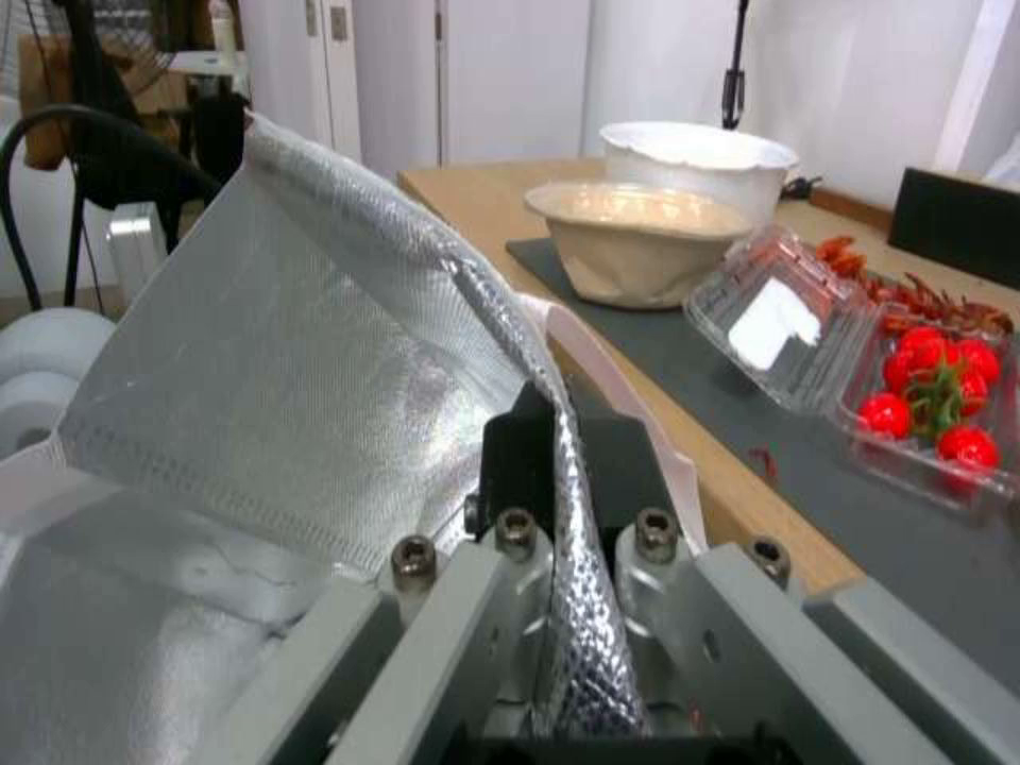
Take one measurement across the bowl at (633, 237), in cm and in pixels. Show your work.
Actual size ≈ 11.4 cm
Opposite edges: (624, 306), (640, 186)
Size in the image = √((640 - 624)² + (306 - 186)²) = 121 px
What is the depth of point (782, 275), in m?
0.39
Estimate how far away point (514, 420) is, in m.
0.12
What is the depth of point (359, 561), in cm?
18.5
